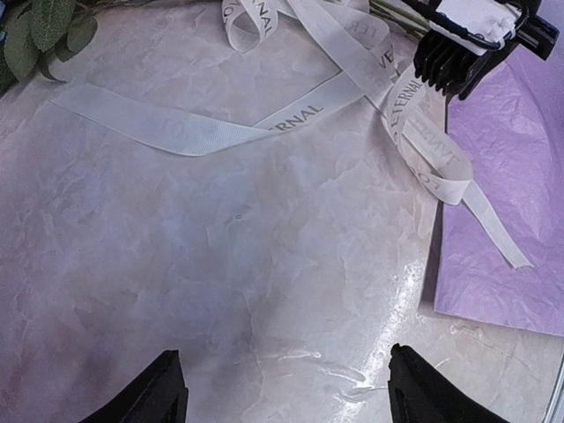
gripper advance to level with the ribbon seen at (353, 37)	20 centimeters
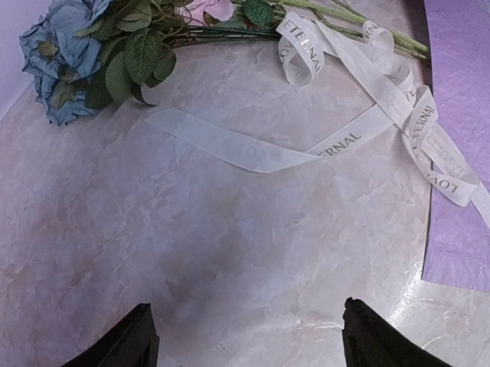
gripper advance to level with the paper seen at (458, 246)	7 centimeters
